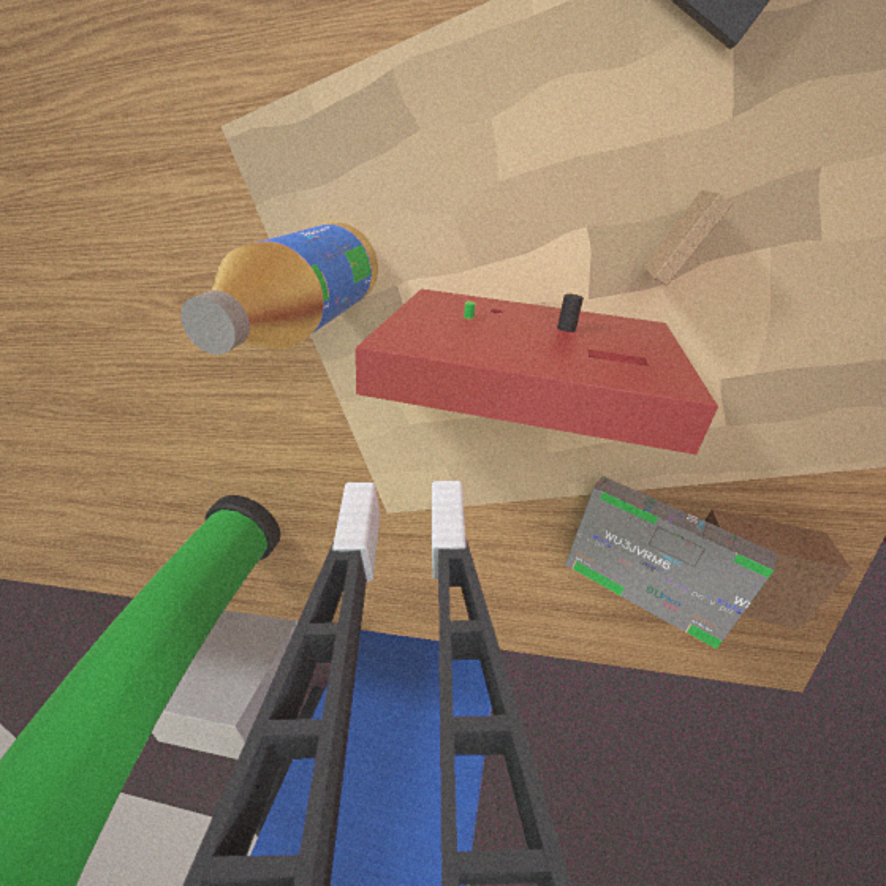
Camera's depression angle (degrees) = 56
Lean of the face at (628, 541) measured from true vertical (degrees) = 67
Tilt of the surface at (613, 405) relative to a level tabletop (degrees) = 0
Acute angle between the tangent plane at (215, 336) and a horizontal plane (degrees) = 0
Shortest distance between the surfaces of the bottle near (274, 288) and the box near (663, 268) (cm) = 20.0
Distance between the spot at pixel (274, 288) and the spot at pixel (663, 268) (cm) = 23.5
